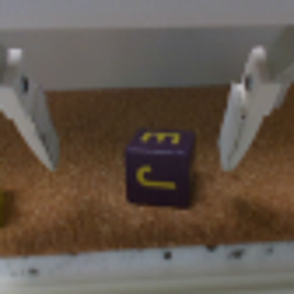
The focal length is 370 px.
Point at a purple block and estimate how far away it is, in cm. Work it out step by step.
Location: (159, 162)
Endpoints: (127, 168), (190, 168)
Size in pixels = 190 - 127 = 63 px
Real size ~ 3.4 cm
Depth = focal length * real size / size in pixels = 370 * 3.4 / 63 = 20.0 cm
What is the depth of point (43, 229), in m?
0.192
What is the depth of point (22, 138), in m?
0.308
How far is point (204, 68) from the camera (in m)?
0.465
